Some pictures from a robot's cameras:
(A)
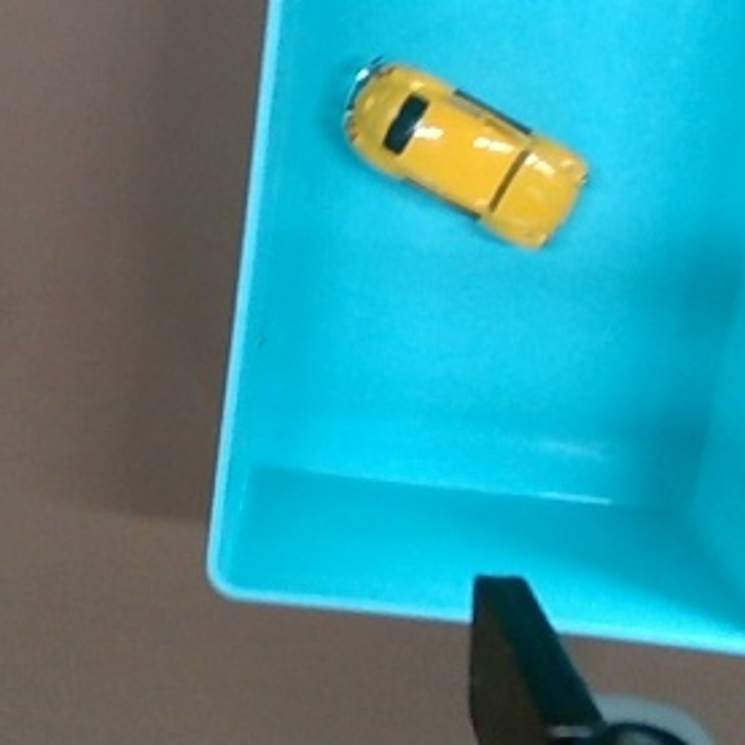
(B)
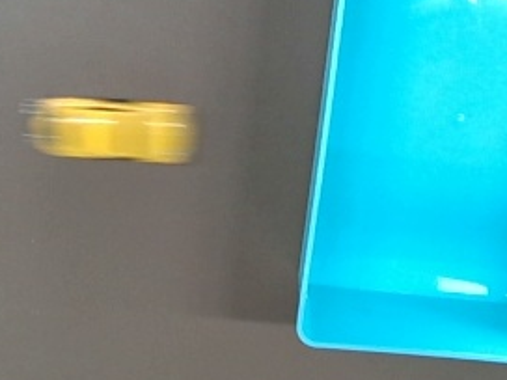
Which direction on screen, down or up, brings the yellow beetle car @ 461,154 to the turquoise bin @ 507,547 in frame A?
down
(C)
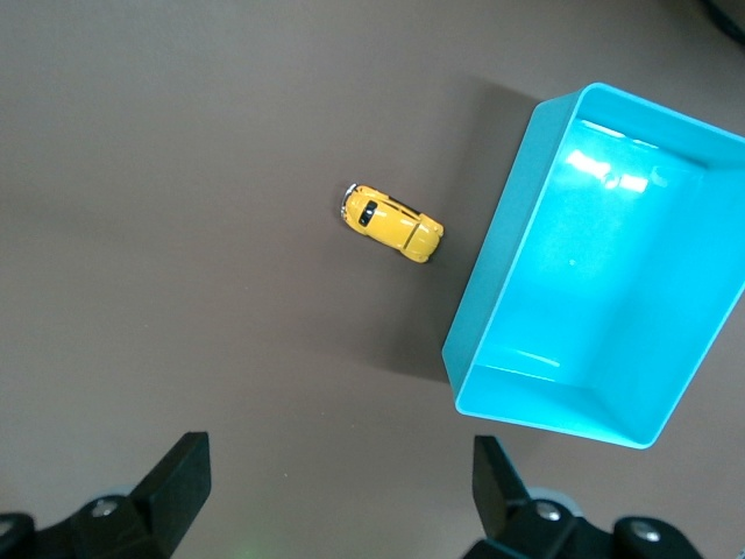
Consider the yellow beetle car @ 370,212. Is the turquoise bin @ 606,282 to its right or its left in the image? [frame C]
right
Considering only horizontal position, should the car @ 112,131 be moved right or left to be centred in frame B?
right
